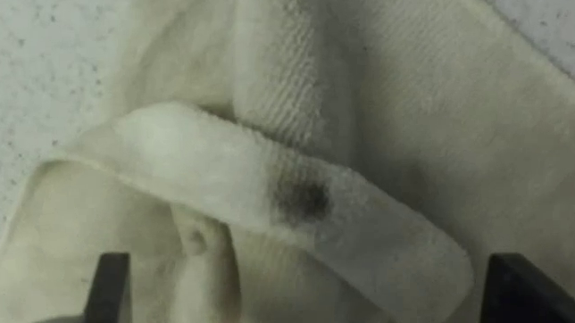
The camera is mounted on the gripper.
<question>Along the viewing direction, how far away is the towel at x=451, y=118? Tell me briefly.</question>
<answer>Approximately 215mm.</answer>
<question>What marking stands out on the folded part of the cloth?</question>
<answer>A dark, blurry spot</answer>
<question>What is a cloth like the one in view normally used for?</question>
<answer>It is normally used for wiping or drying things.</answer>
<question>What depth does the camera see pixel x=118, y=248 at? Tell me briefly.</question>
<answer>About 223mm from the camera.</answer>
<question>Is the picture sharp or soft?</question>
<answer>The picture is rather soft and slightly blurry.</answer>
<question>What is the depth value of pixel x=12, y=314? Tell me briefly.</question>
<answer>233mm, roughly.</answer>
